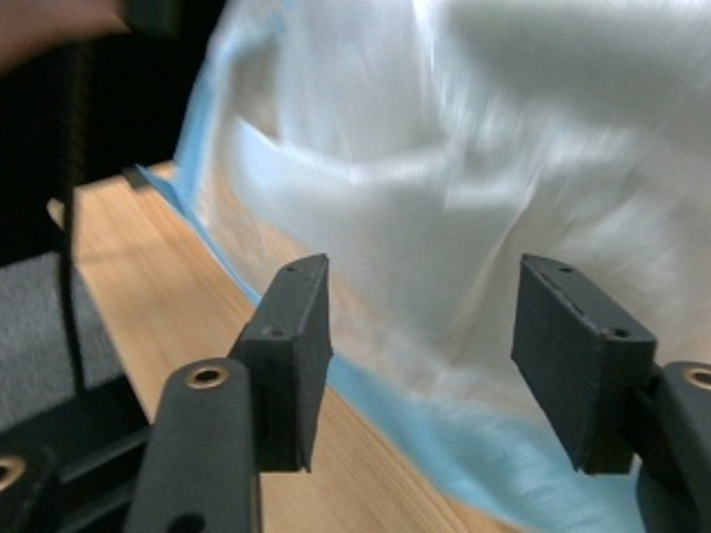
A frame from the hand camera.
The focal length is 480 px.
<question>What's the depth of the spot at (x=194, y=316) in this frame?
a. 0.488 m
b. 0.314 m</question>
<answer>b.</answer>
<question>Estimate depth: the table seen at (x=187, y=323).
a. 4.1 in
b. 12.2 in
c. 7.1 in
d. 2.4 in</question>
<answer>b.</answer>
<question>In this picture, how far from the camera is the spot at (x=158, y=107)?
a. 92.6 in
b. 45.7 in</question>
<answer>b.</answer>
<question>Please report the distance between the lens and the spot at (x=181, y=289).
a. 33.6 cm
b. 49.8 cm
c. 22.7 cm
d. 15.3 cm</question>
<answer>a.</answer>
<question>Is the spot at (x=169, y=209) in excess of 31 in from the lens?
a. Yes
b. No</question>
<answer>b.</answer>
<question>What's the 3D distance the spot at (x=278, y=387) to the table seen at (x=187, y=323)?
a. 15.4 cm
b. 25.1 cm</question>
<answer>b.</answer>
